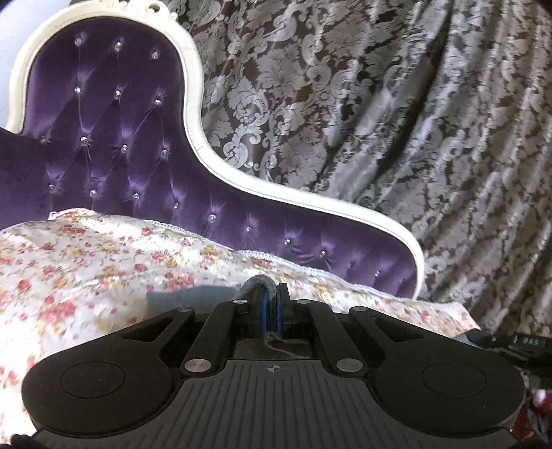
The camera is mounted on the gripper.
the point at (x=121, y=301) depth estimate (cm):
30.1
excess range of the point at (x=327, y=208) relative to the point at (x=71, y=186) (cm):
20.6
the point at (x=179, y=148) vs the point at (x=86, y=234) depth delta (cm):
14.9
